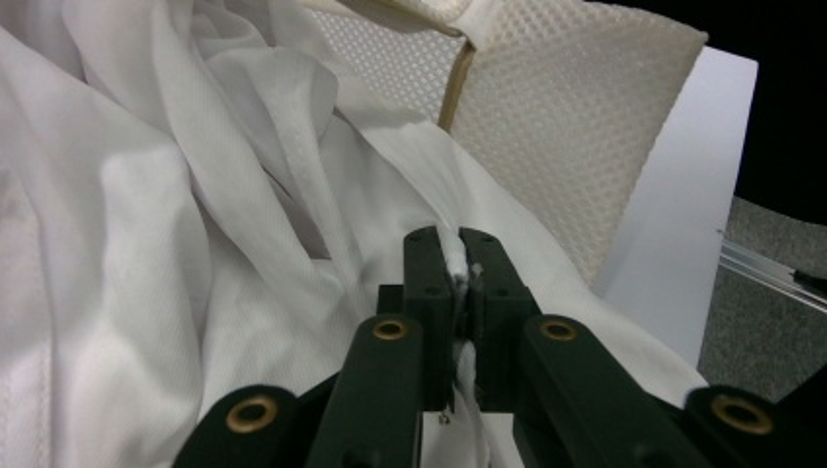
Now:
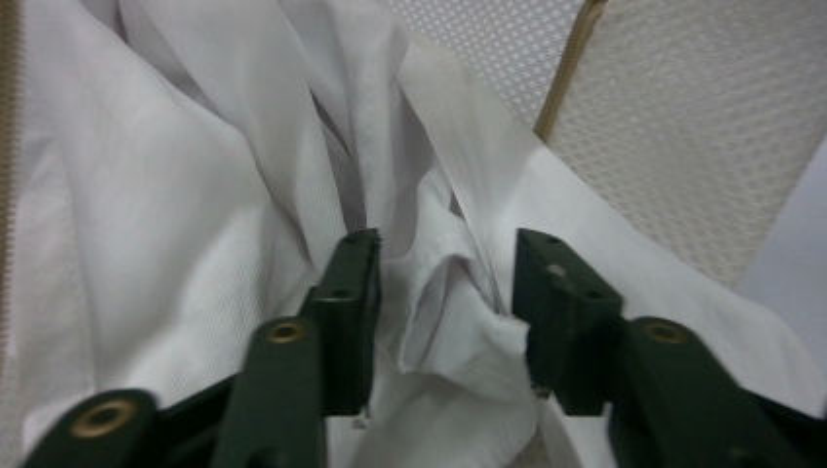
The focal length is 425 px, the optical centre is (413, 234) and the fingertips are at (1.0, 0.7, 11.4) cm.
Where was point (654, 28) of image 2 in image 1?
[513, 73]
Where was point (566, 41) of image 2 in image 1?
[446, 85]
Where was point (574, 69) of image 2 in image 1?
[455, 106]
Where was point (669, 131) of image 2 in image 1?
[533, 158]
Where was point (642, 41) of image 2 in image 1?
[505, 84]
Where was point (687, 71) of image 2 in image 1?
[542, 108]
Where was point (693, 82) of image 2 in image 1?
[547, 117]
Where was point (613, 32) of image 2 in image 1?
[481, 76]
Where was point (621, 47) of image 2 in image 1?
[489, 89]
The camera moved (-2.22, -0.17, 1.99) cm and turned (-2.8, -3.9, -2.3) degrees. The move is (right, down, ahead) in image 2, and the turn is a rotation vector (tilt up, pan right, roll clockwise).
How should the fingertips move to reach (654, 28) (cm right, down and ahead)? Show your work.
In image 1: (513, 73)
Lens distortion: small
Without the rotation = (513, 73) rotated by (2.8, 3.9, 2.3) degrees = (554, 50)
Shift in x = 554 - 654 = -100 px
Pixels from centre = 554 - 413 = 141 px
Depth = (focal length * move right - pixels from centre * move ahead) / shift = (425 * (-2.22) - 141 * 1.99) / (-100) = (-943.5 - 280.59) / (-100) = -1224.09 / (-100) = 12.2 cm
Right of the camera = (x - centre x) * depth / focal length = (654 - 413) * 12.2 / 425 = 6.9 cm
Down from the camera = (y - centre y) * depth / focal length = (28 - 234) * 12.2 / 425 = -5.9 cm
From the fingertips = (right, down, depth) - fingertips = (6.9, -5.9, 12.2) - (1.0, 0.7, 11.4) = (5.9, -6.6, 0.8) cm
Between the fingers? no
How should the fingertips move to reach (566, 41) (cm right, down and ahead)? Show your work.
In image 1: (446, 85)
Lens distortion: small
Without the rotation = (446, 85) rotated by (2.8, 3.9, 2.3) degrees = (483, 62)
Shift in x = 483 - 566 = -83 px
Pixels from centre = 483 - 413 = 70 px
Depth = (focal length * move right - pixels from centre * move ahead) / shift = (425 * (-2.22) - 70 * 1.99) / (-83) = (-943.5 - 139.3) / (-83) = -1082.8 / (-83) = 13.0 cm
Right of the camera = (x - centre x) * depth / focal length = (566 - 413) * 13.0 / 425 = 4.7 cm
Down from the camera = (y - centre y) * depth / focal length = (41 - 234) * 13.0 / 425 = -5.9 cm
From the fingertips = (right, down, depth) - fingertips = (4.7, -5.9, 13.0) - (1.0, 0.7, 11.4) = (3.7, -6.6, 1.6) cm
Between the fingers? no
